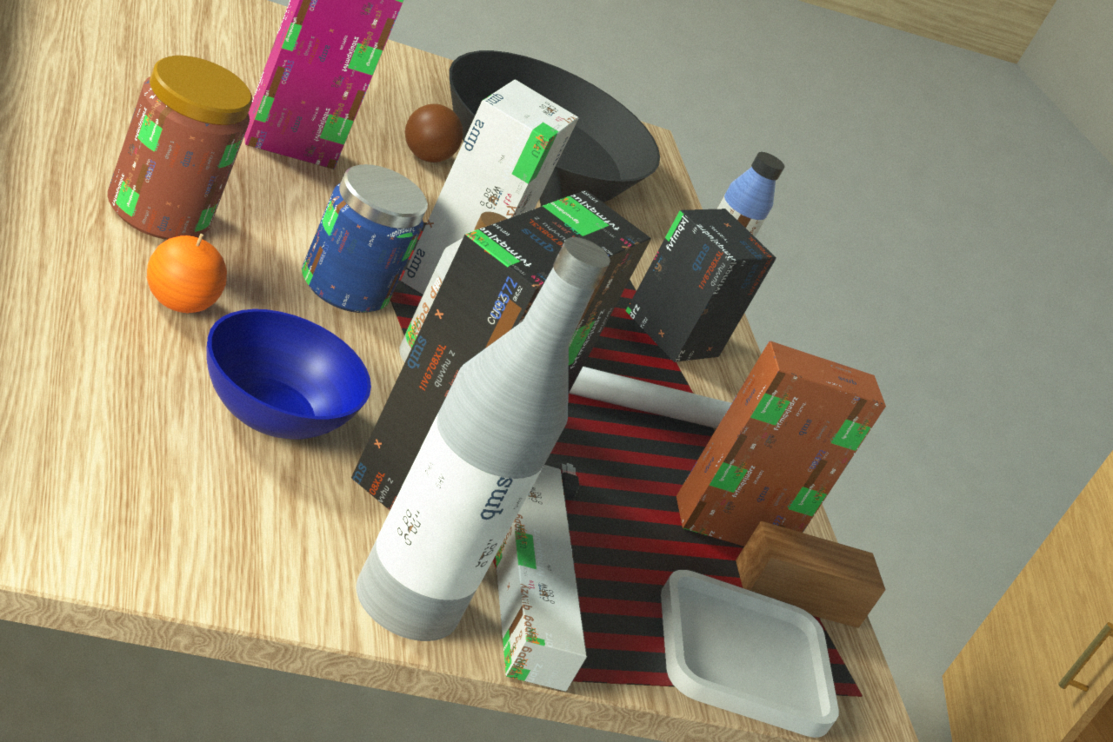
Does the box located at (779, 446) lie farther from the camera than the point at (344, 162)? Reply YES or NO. NO
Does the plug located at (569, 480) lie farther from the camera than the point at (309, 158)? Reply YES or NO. NO
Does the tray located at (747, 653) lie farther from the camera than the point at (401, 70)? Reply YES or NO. NO
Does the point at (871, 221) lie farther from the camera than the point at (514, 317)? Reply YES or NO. YES
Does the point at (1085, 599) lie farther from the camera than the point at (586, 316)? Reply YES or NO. YES
